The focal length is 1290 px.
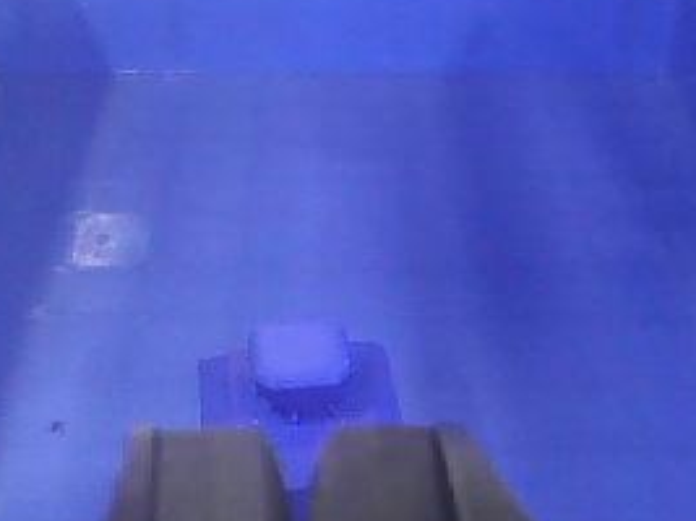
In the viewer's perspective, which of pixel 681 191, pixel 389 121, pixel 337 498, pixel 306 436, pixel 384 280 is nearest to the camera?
pixel 337 498

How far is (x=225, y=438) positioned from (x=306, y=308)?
33.2cm

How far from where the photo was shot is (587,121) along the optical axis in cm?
54.1

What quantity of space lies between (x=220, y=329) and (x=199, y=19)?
19.0cm

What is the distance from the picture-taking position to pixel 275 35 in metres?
0.572

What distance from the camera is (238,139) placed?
1.735 ft

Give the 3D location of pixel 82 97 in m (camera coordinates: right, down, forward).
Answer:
(-0.114, -0.070, 0.556)

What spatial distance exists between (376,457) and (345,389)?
0.638ft

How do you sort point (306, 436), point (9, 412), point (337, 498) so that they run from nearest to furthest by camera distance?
point (337, 498), point (306, 436), point (9, 412)

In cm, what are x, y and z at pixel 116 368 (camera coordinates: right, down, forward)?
(-7.3, 3.4, 41.1)

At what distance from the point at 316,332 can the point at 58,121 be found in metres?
0.270

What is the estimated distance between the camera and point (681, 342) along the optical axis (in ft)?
1.398

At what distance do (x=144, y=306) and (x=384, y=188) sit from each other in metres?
0.112

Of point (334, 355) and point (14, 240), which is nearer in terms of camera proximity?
point (334, 355)

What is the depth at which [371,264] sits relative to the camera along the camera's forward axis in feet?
1.508

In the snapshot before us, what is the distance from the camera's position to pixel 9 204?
0.487m

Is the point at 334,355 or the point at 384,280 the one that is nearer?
the point at 334,355

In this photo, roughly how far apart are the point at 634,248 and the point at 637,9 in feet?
0.465

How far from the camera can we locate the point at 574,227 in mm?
481

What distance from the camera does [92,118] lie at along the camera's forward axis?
541mm

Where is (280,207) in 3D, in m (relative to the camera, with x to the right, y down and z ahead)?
(-0.025, -0.020, 0.490)

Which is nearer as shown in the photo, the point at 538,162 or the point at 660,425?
the point at 660,425

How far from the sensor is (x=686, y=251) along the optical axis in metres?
0.467
